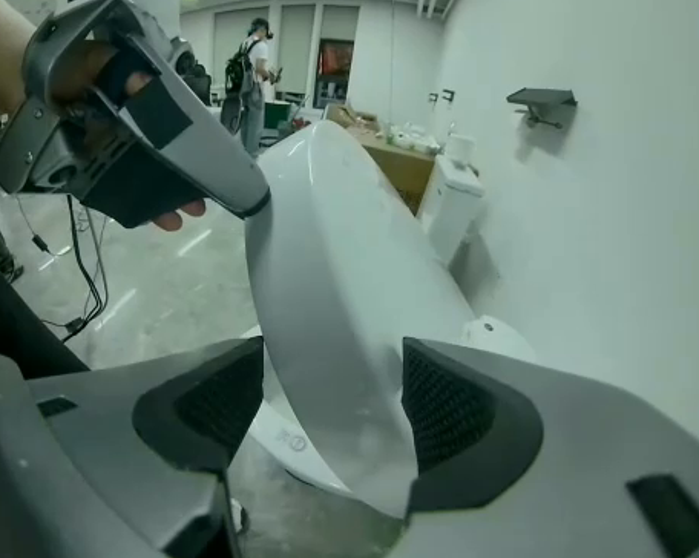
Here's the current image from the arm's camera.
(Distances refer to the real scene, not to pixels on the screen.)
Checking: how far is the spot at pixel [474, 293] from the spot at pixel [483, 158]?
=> 69 cm
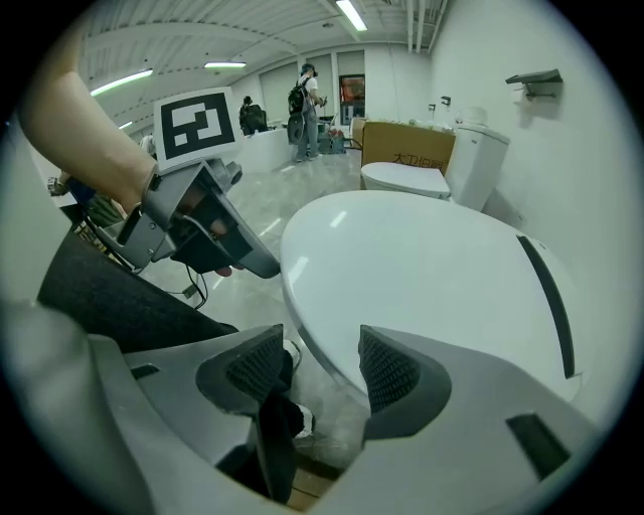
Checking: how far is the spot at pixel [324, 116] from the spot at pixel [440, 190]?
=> 489 cm
